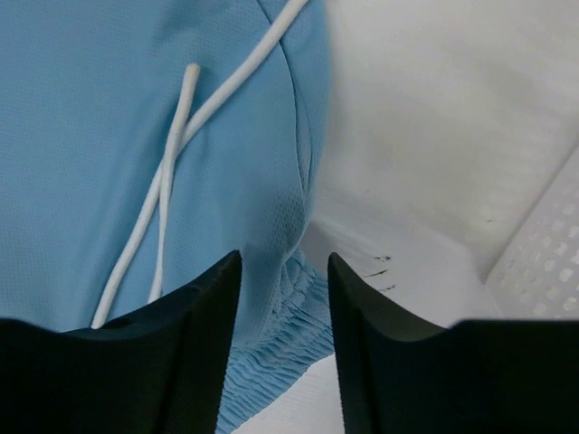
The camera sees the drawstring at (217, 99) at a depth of 6.6 inches.
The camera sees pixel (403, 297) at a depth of 9.3 inches.
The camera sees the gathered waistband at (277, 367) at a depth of 7.8 inches.
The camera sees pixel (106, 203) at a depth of 7.2 inches.
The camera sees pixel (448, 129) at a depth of 8.0 inches.
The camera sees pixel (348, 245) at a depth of 8.6 inches.
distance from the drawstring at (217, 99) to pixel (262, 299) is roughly 3.9 inches
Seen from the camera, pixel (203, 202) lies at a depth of 7.1 inches.
